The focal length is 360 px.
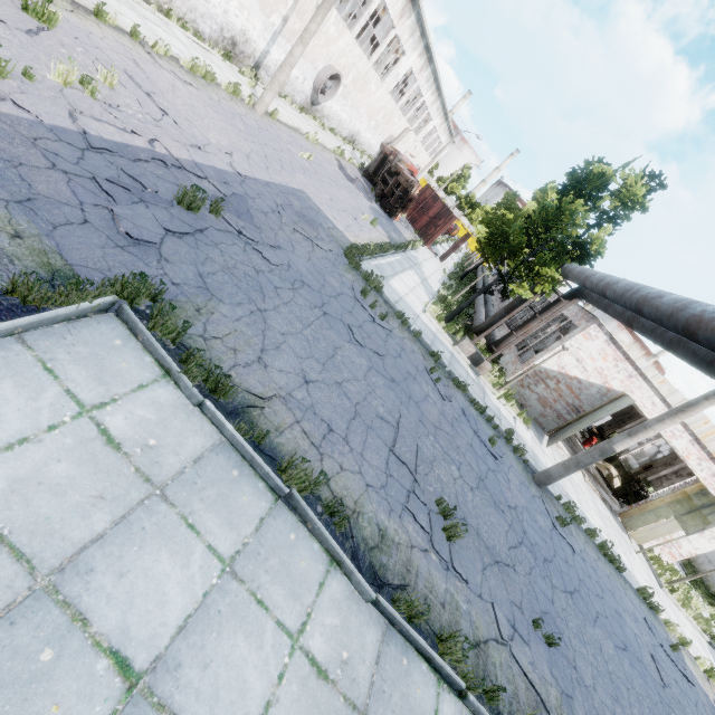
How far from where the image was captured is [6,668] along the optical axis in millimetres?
2191

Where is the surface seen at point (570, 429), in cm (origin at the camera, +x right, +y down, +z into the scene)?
(965, 327, 1620)

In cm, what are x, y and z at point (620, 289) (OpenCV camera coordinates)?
(586, -151, 797)

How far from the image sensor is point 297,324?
7168 mm

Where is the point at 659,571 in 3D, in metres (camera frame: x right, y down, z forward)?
(13.89, 9.84, 16.44)

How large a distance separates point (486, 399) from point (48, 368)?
1328 cm

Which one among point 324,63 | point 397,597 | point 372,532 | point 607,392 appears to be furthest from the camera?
point 324,63

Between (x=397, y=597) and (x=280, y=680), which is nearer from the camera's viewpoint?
(x=280, y=680)

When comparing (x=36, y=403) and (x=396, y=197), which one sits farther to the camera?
(x=396, y=197)

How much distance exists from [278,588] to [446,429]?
6.47 metres

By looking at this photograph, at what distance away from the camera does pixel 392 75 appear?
2991 centimetres

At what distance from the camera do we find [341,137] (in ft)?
102

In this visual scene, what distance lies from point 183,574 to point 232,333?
329 centimetres

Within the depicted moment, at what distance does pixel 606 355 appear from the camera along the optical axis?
1622cm

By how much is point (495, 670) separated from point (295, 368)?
5462 millimetres

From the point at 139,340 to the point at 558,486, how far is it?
49.0 feet

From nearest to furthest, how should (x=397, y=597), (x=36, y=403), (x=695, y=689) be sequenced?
1. (x=36, y=403)
2. (x=397, y=597)
3. (x=695, y=689)

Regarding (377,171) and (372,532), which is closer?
(372,532)

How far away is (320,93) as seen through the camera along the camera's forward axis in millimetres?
25031

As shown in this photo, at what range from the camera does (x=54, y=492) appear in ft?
9.40

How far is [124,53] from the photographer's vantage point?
30.2ft

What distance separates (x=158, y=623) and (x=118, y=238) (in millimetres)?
4767

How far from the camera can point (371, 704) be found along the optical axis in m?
3.64
